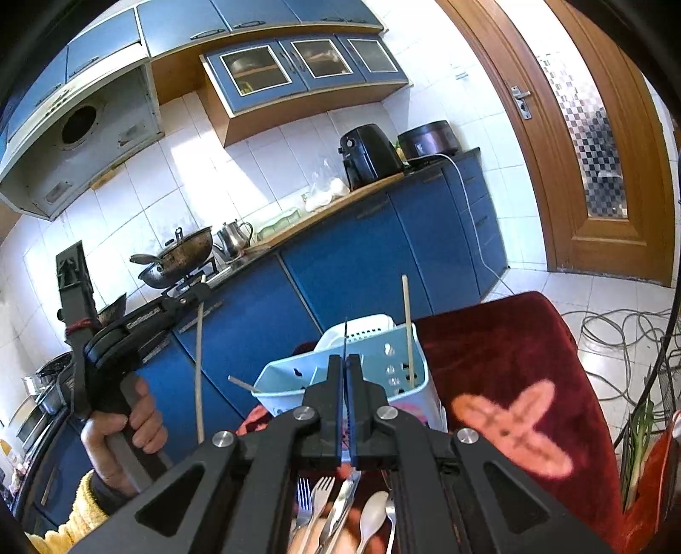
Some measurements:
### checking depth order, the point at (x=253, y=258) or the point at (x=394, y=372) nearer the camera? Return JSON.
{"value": "point at (x=394, y=372)"}

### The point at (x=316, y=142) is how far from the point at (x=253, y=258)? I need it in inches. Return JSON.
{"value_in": 36}

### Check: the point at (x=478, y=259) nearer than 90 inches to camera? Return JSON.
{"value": true}

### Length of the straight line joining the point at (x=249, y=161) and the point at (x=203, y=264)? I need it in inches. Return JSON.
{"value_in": 23}

